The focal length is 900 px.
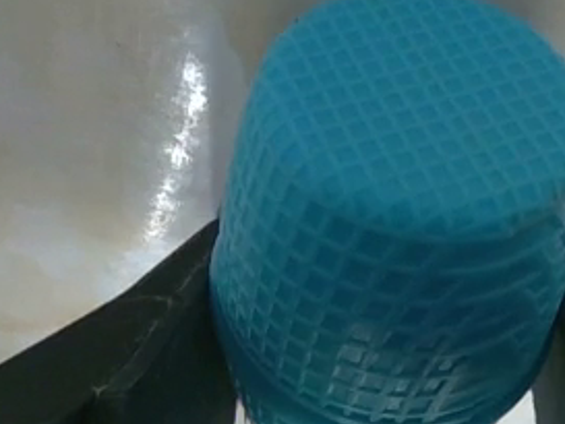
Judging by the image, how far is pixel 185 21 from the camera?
11.8cm

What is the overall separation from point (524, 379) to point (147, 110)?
0.211ft

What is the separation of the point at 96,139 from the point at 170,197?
1.6 centimetres

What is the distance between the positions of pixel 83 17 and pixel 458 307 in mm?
63

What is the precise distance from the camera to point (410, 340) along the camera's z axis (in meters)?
0.095

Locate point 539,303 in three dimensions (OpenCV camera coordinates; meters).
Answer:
(0.029, 0.010, 0.098)

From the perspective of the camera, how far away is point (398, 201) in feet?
0.286

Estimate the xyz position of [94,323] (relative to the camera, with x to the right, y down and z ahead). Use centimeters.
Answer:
(-2.1, 1.2, 10.4)

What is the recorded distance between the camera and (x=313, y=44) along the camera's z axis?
9.9cm

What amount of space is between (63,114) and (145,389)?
0.187ft

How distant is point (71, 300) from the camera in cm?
17.2

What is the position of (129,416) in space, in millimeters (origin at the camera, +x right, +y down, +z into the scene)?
(-14, 18, 85)

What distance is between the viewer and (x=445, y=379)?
100mm

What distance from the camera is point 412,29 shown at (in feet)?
0.328

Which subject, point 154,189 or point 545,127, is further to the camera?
point 154,189

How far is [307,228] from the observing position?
0.091m

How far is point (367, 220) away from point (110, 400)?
0.028 m

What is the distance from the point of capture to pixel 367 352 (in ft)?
0.320

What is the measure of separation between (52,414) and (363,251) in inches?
1.25
